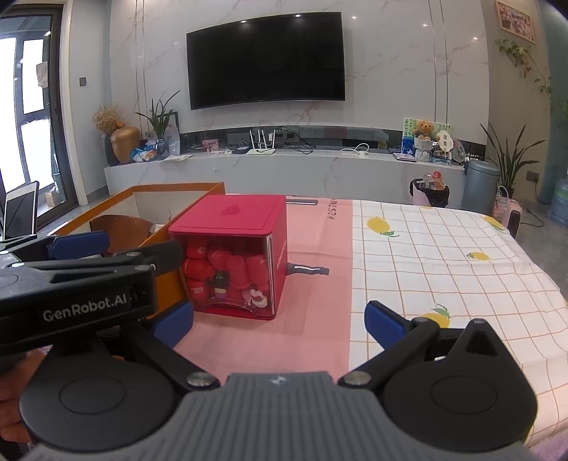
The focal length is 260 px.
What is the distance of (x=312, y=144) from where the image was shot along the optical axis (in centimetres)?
189.0

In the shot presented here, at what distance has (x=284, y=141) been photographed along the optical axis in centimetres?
190.0

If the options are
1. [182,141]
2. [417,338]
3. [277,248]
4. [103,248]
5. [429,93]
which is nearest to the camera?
[417,338]

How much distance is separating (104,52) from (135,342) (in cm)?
302.9

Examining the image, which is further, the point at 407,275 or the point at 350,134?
the point at 350,134

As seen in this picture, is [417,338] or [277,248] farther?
[277,248]

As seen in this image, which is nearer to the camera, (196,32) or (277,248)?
(277,248)

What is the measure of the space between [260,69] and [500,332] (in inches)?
76.28

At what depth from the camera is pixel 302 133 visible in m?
1.87

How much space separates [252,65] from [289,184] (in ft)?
3.03

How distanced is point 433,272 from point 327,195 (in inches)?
57.08

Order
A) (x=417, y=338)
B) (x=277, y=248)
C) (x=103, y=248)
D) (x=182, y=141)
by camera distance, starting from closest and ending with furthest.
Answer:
(x=417, y=338) < (x=103, y=248) < (x=277, y=248) < (x=182, y=141)

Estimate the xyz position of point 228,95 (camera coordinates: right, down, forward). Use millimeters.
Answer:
(-391, -1052, 1743)

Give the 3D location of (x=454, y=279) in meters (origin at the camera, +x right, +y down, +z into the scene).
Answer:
(0.269, 0.066, 0.348)

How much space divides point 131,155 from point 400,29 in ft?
7.97

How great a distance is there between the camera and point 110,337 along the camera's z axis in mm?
76

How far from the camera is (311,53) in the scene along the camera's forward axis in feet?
4.84

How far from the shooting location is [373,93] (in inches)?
62.98

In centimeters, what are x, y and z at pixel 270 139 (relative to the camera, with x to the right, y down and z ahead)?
(-7.7, -72.3, 188.3)

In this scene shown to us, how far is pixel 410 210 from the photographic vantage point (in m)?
0.57

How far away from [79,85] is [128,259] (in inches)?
108.92

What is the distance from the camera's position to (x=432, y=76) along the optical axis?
1.42m

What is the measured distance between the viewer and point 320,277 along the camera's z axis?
38.3 centimetres
